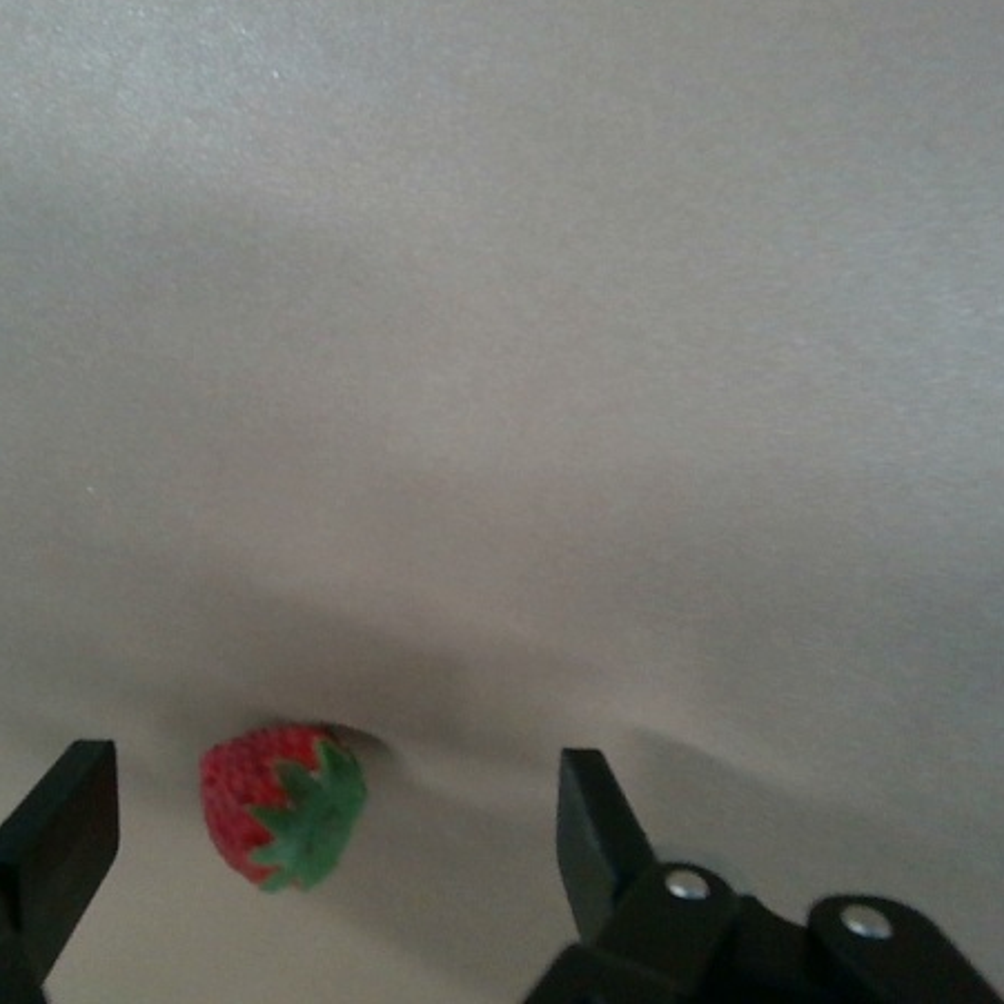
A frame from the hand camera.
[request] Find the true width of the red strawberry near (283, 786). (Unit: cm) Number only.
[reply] 3.1
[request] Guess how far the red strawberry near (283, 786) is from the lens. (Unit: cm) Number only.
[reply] 16.1
